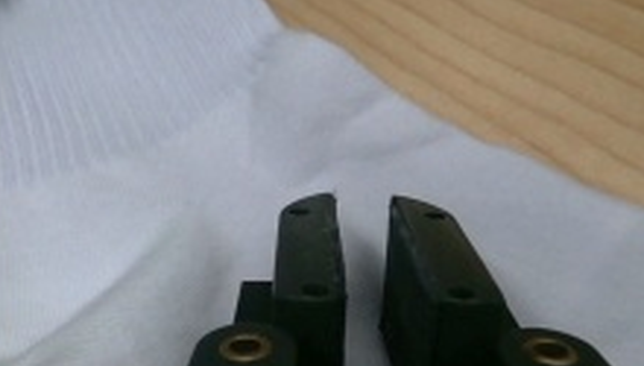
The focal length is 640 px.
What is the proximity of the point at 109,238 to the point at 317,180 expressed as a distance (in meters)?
0.041

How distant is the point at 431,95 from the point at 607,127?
1.51 inches

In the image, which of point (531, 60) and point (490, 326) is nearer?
point (490, 326)

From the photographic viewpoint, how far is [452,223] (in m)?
0.093

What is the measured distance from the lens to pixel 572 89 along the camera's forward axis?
0.477 feet

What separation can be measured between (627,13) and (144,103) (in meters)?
0.116

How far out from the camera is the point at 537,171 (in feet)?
0.440

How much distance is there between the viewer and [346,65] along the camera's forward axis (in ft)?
0.482

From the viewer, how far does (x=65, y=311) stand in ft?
0.360

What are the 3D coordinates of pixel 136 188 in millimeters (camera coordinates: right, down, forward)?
(-40, 1, 137)

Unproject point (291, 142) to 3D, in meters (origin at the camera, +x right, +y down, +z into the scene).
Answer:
(-0.006, -0.008, 0.131)

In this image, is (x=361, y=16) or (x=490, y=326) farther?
(x=361, y=16)

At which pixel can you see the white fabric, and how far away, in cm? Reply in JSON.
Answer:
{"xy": [133, 142], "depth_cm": 14.5}

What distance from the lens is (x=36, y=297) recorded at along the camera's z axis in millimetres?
121

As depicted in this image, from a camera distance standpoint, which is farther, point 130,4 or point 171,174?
point 130,4

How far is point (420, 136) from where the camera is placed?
0.141 metres

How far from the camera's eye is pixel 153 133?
0.146 metres

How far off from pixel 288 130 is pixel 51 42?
0.236ft
